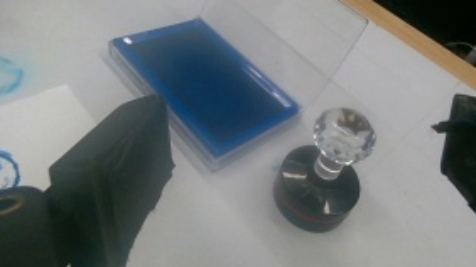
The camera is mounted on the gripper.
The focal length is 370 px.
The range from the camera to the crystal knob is 19.7 cm.
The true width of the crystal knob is 3.1 cm.
